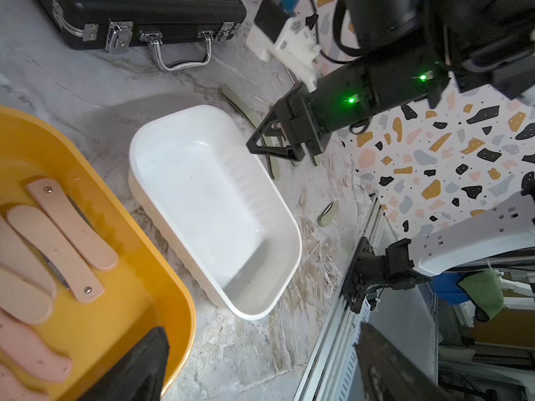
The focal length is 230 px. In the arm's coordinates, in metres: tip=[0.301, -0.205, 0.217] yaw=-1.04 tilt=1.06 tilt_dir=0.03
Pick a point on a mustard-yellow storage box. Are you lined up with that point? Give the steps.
Mustard-yellow storage box: at (185, 312)
Where the gripper would land if lowered straight down: (138, 320)
Offset right in the image ≈ 0.027 m
Offset up in the image ≈ 0.008 m
Image right, in the arm's axes = (cos(yaw), sin(yaw)) = (cos(-1.04), sin(-1.04)) = (0.506, -0.862)
Image up, in the arm's axes = (-sin(yaw), cos(yaw)) = (0.862, 0.506)
Move = offset right × image right + offset up × image up = 0.027 × (0.506, -0.862) + 0.008 × (0.862, 0.506) = (0.021, -0.019) m
Target = tip + move = (0.301, -0.205) + (0.021, -0.019) = (0.322, -0.224) m
Length of the move = √(0.021² + (-0.019)²) = 0.028 m
Lined up (within 0.02 m)? 0.028 ≥ 0.02, so no
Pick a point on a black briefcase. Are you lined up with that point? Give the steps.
Black briefcase: at (140, 17)
Where the gripper would land if lowered straight down: (138, 320)
Offset right in the image ≈ -0.074 m
Offset up in the image ≈ 0.308 m
Image right, in the arm's axes = (cos(yaw), sin(yaw)) = (cos(-1.04), sin(-1.04)) = (0.506, -0.862)
Image up, in the arm's axes = (-sin(yaw), cos(yaw)) = (0.862, 0.506)
Move = offset right × image right + offset up × image up = -0.074 × (0.506, -0.862) + 0.308 × (0.862, 0.506) = (0.228, 0.220) m
Target = tip + move = (0.301, -0.205) + (0.228, 0.220) = (0.529, 0.015) m
Length of the move = √(0.228² + 0.220²) = 0.317 m
Lined up (within 0.02 m)? 0.317 ≥ 0.02, so no
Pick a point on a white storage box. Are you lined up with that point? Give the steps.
White storage box: at (140, 146)
Where the gripper would land if lowered straight down: (138, 320)
Offset right in the image ≈ -0.042 m
Offset up in the image ≈ 0.156 m
Image right, in the arm's axes = (cos(yaw), sin(yaw)) = (cos(-1.04), sin(-1.04)) = (0.506, -0.862)
Image up, in the arm's axes = (-sin(yaw), cos(yaw)) = (0.862, 0.506)
Move = offset right × image right + offset up × image up = -0.042 × (0.506, -0.862) + 0.156 × (0.862, 0.506) = (0.113, 0.115) m
Target = tip + move = (0.301, -0.205) + (0.113, 0.115) = (0.414, -0.090) m
Length of the move = √(0.113² + 0.115²) = 0.161 m
Lined up (within 0.02 m)? 0.161 ≥ 0.02, so no
